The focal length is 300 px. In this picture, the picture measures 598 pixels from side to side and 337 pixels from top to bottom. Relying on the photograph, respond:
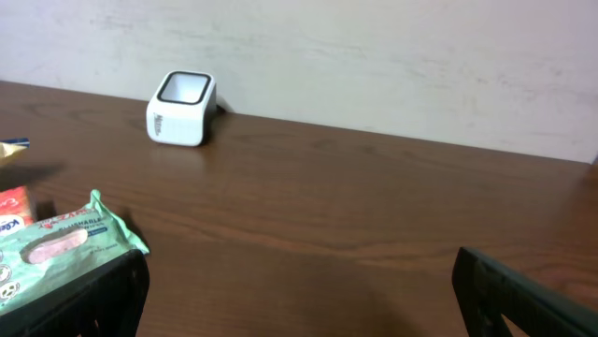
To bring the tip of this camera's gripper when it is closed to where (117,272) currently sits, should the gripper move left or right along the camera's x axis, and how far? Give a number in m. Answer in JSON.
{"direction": "left", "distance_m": 0.047}

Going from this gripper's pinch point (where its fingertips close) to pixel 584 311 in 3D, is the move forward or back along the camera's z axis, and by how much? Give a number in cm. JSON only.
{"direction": "back", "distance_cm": 3.6}

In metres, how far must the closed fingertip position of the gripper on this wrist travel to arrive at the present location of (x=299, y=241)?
0.246

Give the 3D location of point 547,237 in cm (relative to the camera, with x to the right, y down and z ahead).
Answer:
(32.4, 9.1, 38.8)

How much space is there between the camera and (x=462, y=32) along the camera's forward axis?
51.0 centimetres

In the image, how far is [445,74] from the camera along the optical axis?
54.6cm

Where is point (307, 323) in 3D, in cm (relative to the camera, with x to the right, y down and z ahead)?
(1.0, 13.2, 25.5)

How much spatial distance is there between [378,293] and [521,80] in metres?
0.497

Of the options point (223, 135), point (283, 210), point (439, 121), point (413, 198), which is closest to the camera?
point (283, 210)

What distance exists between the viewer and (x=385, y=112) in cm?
59.0

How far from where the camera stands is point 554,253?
1.197 ft

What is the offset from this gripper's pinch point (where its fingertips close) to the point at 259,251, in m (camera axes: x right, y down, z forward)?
(-0.038, 0.053, 0.222)

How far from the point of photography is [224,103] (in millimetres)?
611

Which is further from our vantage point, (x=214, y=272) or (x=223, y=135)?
(x=223, y=135)

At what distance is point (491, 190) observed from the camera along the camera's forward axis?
473mm

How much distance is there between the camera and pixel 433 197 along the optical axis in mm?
437

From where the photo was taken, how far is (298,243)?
0.332 m

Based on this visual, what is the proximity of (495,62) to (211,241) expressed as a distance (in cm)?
55.4

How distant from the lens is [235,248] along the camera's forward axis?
317mm

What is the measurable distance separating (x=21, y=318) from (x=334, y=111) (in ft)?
1.873

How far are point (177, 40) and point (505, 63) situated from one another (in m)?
0.590

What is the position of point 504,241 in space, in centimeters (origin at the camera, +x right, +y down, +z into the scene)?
(25.8, 9.2, 37.3)

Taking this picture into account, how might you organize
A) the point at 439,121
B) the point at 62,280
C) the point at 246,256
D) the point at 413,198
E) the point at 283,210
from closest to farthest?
the point at 62,280
the point at 246,256
the point at 283,210
the point at 413,198
the point at 439,121

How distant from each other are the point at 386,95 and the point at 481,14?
0.195m

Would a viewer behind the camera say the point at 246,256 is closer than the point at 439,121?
Yes

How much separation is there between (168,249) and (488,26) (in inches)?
23.08

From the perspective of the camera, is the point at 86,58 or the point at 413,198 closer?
the point at 413,198
